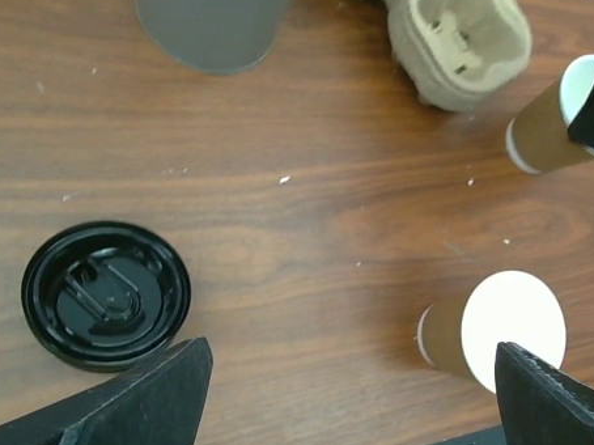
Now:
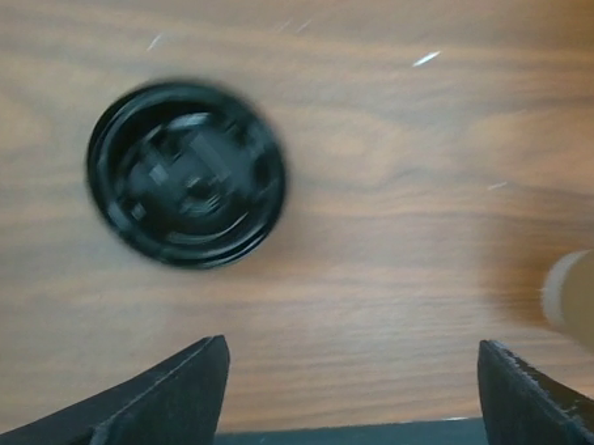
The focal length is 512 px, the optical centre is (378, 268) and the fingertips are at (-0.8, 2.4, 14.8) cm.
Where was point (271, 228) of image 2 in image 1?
[180, 326]
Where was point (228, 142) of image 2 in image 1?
[135, 264]
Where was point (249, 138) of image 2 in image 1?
[152, 259]
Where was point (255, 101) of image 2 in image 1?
[154, 231]
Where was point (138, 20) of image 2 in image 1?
[48, 184]
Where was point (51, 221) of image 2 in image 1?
out of view
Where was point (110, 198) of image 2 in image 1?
[45, 324]
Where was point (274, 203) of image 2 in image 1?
[179, 306]
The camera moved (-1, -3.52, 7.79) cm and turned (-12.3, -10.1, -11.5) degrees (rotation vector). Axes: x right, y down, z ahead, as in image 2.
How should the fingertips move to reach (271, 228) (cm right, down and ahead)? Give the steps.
In image 1: (180, 326)
Lens distortion: small
With the camera's turn undone = (180, 326) rotated by (12.3, 10.1, 11.5) degrees = (281, 186)
Shift in y = 186 - 228 = -42 px
Pixels from centre = 186 - 268 = -82 px
Depth = (focal length * move down - pixels from centre * move ahead) / shift = (512 * (-3.52) - (-82) * 7.79) / (-42) = (-1802.24 - (-638.78)) / (-42) = -1163.46 / (-42) = 27.7 cm
Right of the camera = (x - centre x) * depth / focal length = (271 - 378) * 27.7 / 512 = -5.8 cm
Down from the camera = (y - centre y) * depth / focal length = (228 - 268) * 27.7 / 512 = -2.2 cm
Offset = (right, down, depth) - fingertips = (-5.8, -2.2, 27.7) - (-0.8, 2.4, 14.8) = (-5.0, -4.6, 12.9) cm
Between the fingers? no
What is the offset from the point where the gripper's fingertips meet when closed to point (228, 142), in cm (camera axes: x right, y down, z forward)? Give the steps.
In image 1: (135, 264)
Lens distortion: small
With the camera's turn undone = (135, 264) rotated by (12.3, 10.1, 11.5) degrees = (248, 118)
Shift in y = 118 - 142 = -24 px
Pixels from centre = 118 - 268 = -150 px
Depth = (focal length * move down - pixels from centre * move ahead) / shift = (512 * (-3.52) - (-150) * 7.79) / (-24) = (-1802.24 - (-1168.5)) / (-24) = -633.74 / (-24) = 26.4 cm
Right of the camera = (x - centre x) * depth / focal length = (228 - 378) * 26.4 / 512 = -7.7 cm
Down from the camera = (y - centre y) * depth / focal length = (142 - 268) * 26.4 / 512 = -6.5 cm
Offset = (right, down, depth) - fingertips = (-7.7, -6.5, 26.4) - (-0.8, 2.4, 14.8) = (-6.9, -8.9, 11.6) cm
Between the fingers? no
